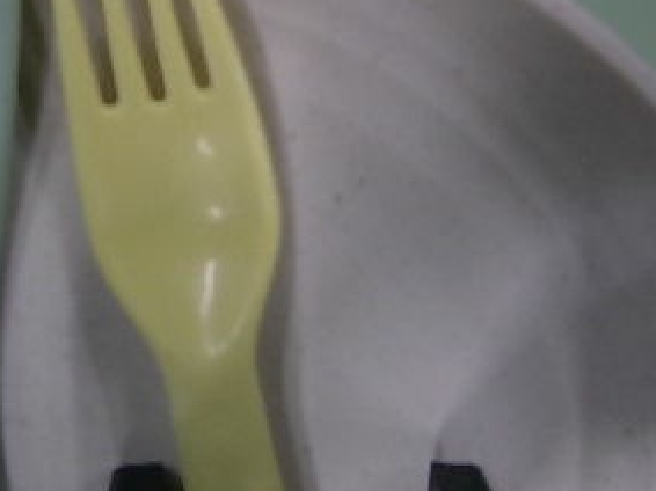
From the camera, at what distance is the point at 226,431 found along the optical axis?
14.7cm

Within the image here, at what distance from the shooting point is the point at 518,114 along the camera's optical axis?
139mm

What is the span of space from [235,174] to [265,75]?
14 millimetres

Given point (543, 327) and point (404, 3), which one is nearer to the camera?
point (404, 3)

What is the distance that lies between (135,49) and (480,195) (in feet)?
0.163

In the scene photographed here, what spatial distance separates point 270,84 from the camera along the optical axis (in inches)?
5.49

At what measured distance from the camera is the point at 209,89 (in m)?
0.134

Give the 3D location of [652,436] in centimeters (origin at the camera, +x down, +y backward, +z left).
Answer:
(2.6, -15.6, -4.4)

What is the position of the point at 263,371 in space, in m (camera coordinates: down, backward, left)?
(0.017, -0.152, 0.009)

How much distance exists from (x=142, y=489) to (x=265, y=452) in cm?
1.8

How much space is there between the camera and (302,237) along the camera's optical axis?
147mm

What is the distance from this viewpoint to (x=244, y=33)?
136 millimetres

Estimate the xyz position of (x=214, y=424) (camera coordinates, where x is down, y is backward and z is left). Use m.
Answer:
(0.024, -0.146, 0.015)

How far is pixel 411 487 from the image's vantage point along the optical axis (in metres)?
0.160

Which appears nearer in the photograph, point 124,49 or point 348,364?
point 124,49

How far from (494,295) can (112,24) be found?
0.208 feet

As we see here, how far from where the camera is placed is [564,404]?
0.157 m

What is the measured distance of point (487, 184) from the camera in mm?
145

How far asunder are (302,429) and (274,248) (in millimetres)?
29

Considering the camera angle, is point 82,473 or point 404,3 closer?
point 404,3

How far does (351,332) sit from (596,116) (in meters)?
0.044
